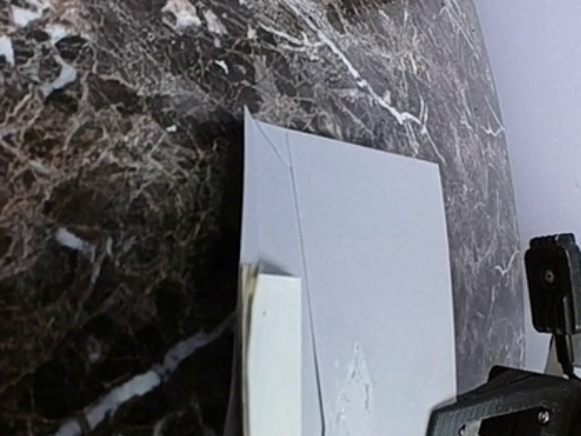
Query: From the camera's point of view, is the spot at (159, 235) or the spot at (563, 177) farther away?
Result: The spot at (563, 177).
Query: In terms of depth, which comes first from the camera: the spot at (202, 126) or the spot at (319, 224)?
Result: The spot at (202, 126).
Query: How far off is the spot at (202, 126) from the spot at (563, 177) (centimeters)?
Result: 68.7 centimetres.
Query: The spot at (47, 8) — depth (centimeters)?
Result: 10.0 centimetres.
Query: please estimate depth for the spot at (135, 202)
Answer in centimeters.
Result: 11.7 centimetres.
Query: how far is it the spot at (135, 202) to the spot at (106, 6)
Answer in centimeters.
Result: 5.6 centimetres.
